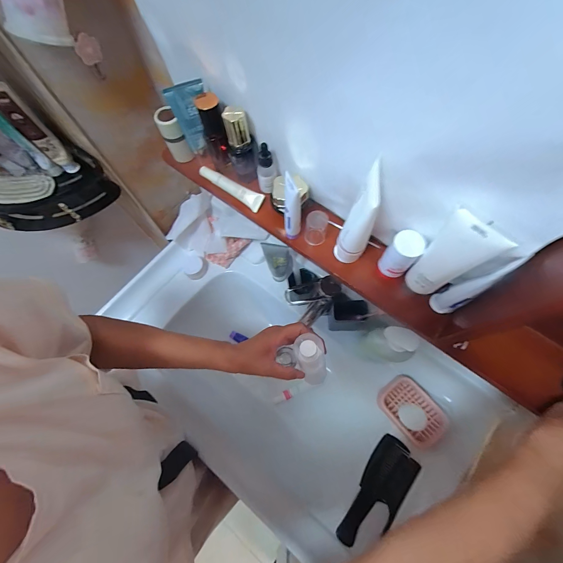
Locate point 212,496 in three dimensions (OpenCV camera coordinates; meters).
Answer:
(-0.151, 0.472, 0.602)

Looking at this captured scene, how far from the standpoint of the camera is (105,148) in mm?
516

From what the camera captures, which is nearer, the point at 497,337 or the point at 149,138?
the point at 497,337

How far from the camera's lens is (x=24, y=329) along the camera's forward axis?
0.845 ft

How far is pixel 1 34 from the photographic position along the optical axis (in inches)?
12.76

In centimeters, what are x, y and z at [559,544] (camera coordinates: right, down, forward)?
(32.3, 30.6, 31.9)

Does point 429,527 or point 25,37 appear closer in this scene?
point 429,527

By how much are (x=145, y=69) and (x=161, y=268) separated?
39.8cm

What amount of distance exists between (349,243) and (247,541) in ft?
3.98

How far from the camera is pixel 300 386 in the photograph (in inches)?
27.40

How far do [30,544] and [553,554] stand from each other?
0.52m

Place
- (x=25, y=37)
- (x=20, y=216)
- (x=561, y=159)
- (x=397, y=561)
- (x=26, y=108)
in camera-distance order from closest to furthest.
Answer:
(x=561, y=159) → (x=397, y=561) → (x=25, y=37) → (x=26, y=108) → (x=20, y=216)

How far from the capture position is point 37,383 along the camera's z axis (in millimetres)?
239

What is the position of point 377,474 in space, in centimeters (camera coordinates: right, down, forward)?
(19.1, 38.4, 54.5)

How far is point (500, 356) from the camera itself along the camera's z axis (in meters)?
0.37

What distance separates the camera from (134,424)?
312 mm

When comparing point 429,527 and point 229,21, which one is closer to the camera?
point 429,527

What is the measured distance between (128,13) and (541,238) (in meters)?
0.58

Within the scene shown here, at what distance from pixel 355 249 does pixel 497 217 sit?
14.8 cm

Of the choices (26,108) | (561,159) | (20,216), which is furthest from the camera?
(20,216)

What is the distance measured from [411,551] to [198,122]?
1.805 ft

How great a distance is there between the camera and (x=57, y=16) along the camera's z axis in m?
0.31

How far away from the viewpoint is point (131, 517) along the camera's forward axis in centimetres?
24.5
